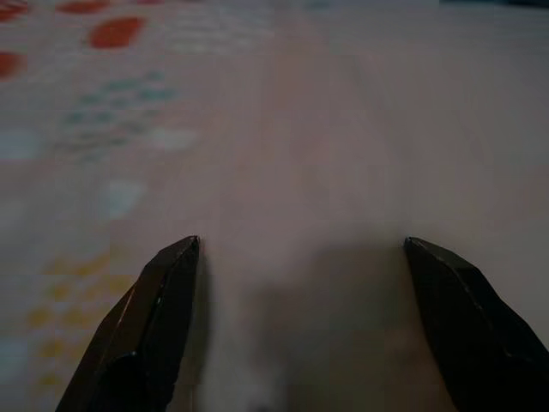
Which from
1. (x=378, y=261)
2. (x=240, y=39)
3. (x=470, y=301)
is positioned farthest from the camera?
(x=240, y=39)

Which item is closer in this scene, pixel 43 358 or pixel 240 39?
pixel 43 358

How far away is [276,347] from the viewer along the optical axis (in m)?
0.096

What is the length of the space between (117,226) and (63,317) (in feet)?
0.104

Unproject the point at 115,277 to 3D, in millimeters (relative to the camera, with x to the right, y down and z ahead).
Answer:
(-48, 23, 105)

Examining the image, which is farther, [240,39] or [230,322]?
[240,39]

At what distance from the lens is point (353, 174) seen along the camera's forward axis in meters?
0.128

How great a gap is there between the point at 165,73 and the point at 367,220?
0.129 meters

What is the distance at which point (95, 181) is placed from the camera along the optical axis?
0.425ft

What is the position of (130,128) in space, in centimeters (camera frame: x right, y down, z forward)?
(-6.2, -3.2, 14.9)

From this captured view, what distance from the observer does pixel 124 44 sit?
0.661 feet

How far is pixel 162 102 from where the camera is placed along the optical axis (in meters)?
0.161

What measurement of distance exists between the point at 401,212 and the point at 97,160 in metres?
0.116

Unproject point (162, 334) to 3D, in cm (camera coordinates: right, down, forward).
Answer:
(-2.4, 2.8, 7.5)

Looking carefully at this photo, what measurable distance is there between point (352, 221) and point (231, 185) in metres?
0.045

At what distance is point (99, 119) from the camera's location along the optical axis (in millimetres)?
153

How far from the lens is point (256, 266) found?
0.360 feet

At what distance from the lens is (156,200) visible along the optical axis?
4.89 inches

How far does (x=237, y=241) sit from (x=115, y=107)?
94 mm

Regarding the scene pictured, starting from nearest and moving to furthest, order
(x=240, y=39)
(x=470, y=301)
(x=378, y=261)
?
(x=470, y=301)
(x=378, y=261)
(x=240, y=39)

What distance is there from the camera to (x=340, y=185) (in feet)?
0.412

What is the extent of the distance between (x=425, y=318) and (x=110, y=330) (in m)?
0.077

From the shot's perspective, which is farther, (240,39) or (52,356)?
(240,39)
